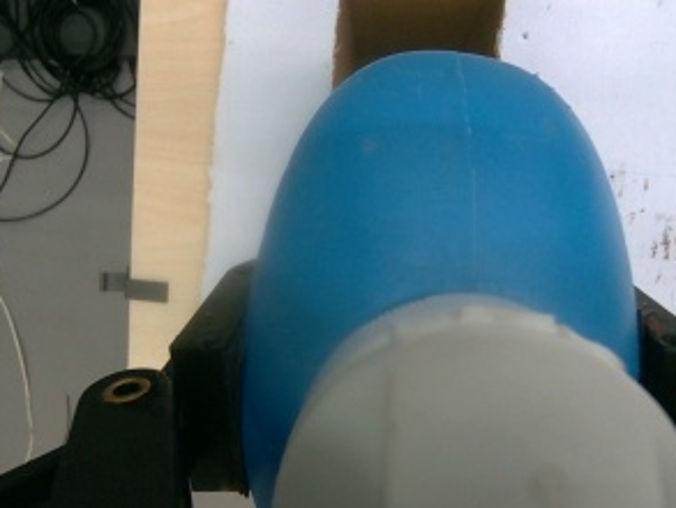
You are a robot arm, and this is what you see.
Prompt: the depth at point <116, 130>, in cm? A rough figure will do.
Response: Approx. 116 centimeters.

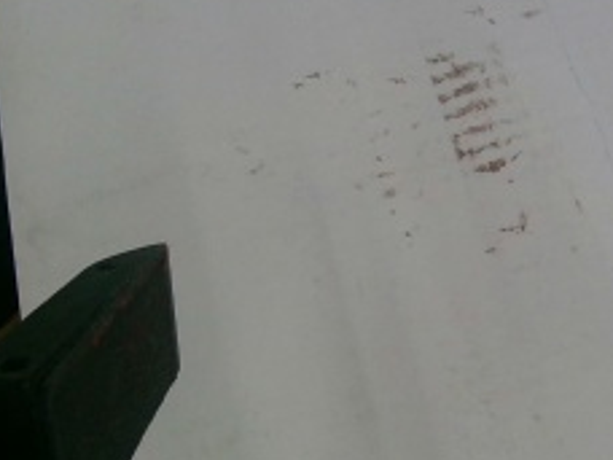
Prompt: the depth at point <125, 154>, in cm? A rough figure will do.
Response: Approx. 31 centimeters.

